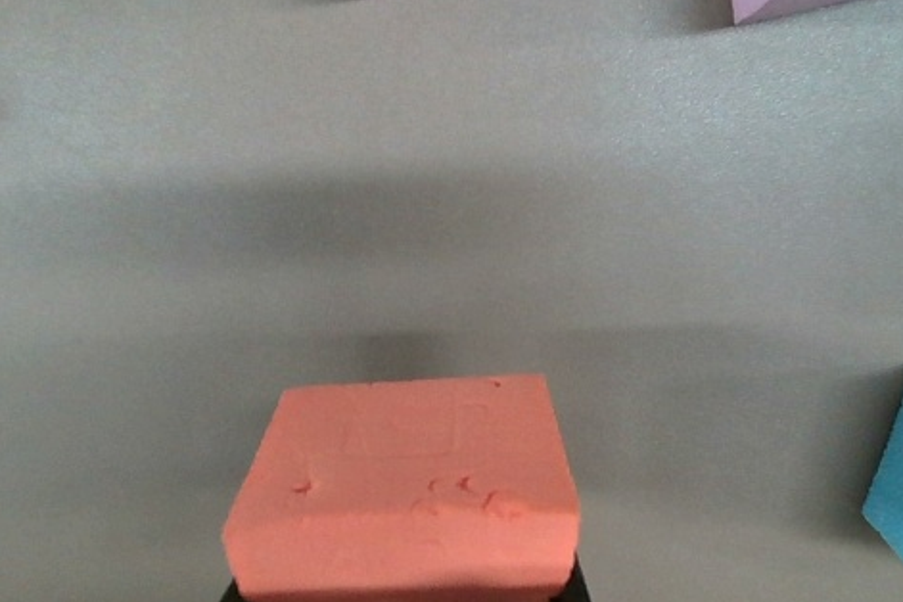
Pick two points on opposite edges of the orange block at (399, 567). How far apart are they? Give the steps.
True span ≈ 5.8 cm
Endpoints: (232, 567), (570, 567)
Span in pixels = 570 - 232 = 338 px
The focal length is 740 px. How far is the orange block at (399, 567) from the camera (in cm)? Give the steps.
Depth = focal length · true span / span in pixels = 740 · 5.8 / 338 = 12.7 cm
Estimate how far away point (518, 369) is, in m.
0.27
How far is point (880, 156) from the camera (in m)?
0.23
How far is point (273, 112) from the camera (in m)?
0.26
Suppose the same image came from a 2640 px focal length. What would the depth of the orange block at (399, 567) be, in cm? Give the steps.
Depth = focal length · true span / span in pixels = 2640 · 5.8 / 338 = 45.3 cm
